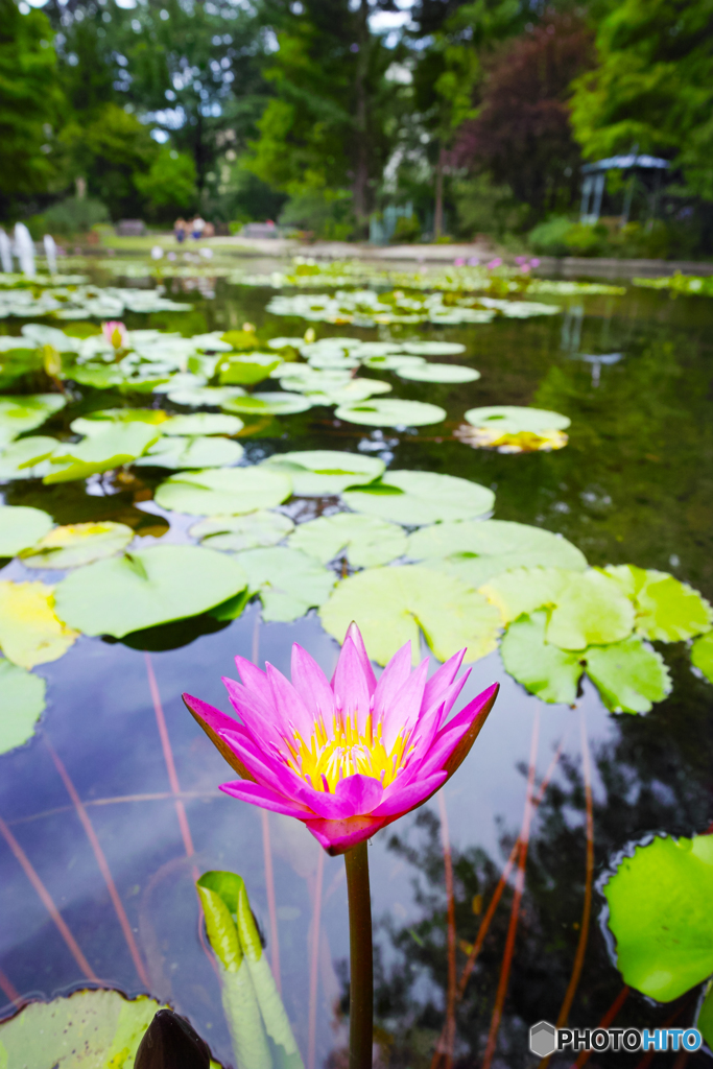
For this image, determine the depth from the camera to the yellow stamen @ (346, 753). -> ~0.255 m
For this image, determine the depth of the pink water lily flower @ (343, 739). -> ~0.274 m
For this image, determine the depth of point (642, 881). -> ~0.351 m
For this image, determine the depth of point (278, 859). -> ~0.378 m
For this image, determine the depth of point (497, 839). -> ~0.395 m
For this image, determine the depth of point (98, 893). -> ~0.358 m
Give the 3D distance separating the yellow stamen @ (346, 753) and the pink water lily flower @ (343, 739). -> ~0.019 m
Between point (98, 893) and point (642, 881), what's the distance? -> ~0.283 m
